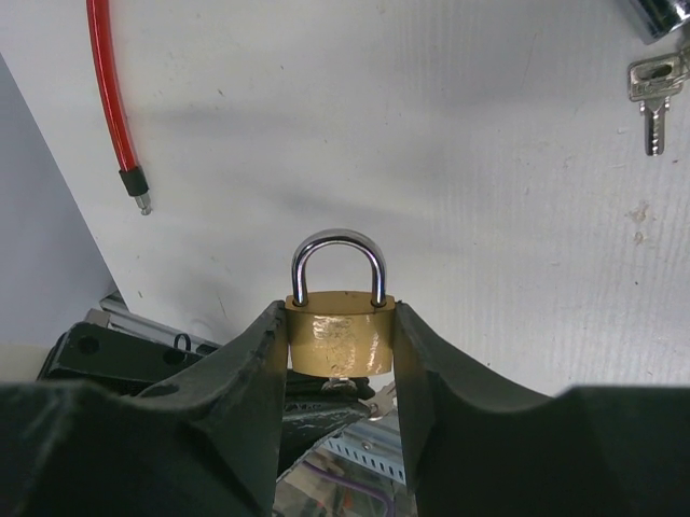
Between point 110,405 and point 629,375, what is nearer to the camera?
point 110,405

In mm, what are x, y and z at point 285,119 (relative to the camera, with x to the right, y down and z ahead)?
(-41, -95, 279)

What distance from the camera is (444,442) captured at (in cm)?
6.8

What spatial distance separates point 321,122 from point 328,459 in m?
0.410

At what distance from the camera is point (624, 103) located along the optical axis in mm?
183

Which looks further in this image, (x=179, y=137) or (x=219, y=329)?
(x=219, y=329)

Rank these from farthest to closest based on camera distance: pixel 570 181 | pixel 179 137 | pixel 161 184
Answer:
pixel 161 184, pixel 179 137, pixel 570 181

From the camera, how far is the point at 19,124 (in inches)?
19.66

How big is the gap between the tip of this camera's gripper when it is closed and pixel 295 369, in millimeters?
27

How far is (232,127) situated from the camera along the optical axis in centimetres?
30.7

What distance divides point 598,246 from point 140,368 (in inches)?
8.97

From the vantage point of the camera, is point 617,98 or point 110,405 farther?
point 617,98

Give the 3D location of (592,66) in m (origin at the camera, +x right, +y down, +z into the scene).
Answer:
(0.108, -0.086, 0.182)

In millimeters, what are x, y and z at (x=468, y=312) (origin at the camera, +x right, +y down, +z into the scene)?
(82, 35, 283)

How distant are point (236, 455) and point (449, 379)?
4.1 cm

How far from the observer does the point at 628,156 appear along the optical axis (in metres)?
0.192

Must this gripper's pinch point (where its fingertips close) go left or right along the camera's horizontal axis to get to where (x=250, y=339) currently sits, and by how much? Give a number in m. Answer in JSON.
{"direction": "left", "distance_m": 0.023}

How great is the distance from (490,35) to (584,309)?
0.158 meters

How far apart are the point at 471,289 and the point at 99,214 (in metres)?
0.425

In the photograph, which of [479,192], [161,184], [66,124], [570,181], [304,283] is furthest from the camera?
[66,124]

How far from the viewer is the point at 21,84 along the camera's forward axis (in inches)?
16.77

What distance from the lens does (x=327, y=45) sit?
239 millimetres

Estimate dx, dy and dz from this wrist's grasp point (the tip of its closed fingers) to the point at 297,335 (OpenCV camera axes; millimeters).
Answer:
(-15, 8, -7)

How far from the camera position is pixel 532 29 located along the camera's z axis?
18.6cm

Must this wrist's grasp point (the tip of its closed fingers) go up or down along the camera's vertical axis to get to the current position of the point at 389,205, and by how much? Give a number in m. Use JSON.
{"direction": "up", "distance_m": 0.054}

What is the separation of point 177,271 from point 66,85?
0.202 m

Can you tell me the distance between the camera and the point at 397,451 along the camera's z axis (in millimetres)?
416
